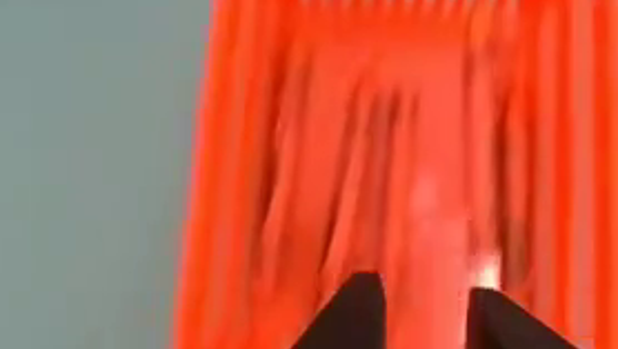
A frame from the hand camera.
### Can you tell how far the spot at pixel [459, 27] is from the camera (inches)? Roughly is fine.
10

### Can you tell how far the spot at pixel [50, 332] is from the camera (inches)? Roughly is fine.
10

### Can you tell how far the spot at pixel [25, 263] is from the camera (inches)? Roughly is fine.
10

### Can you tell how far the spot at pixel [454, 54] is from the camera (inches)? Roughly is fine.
10

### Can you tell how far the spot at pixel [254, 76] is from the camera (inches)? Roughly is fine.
9

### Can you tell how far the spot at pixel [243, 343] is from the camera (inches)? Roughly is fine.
9

